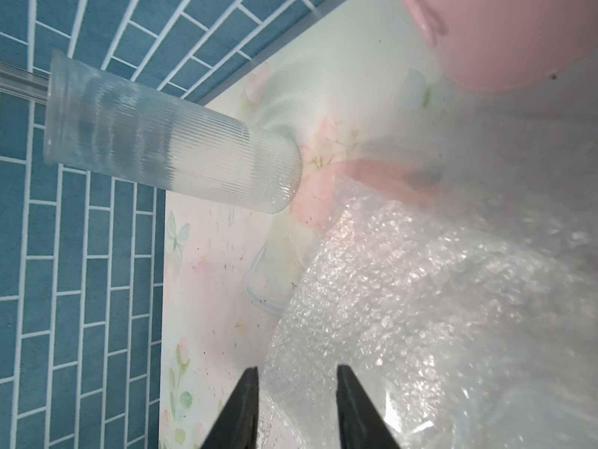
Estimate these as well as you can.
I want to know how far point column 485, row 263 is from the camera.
6.6 in

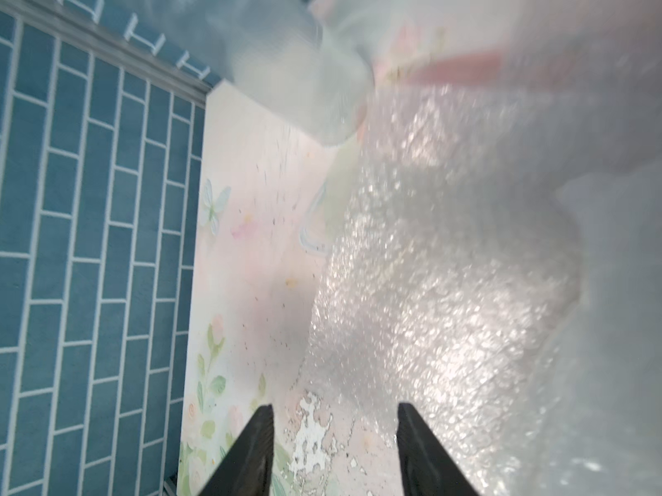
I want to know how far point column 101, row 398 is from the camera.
17.8 in

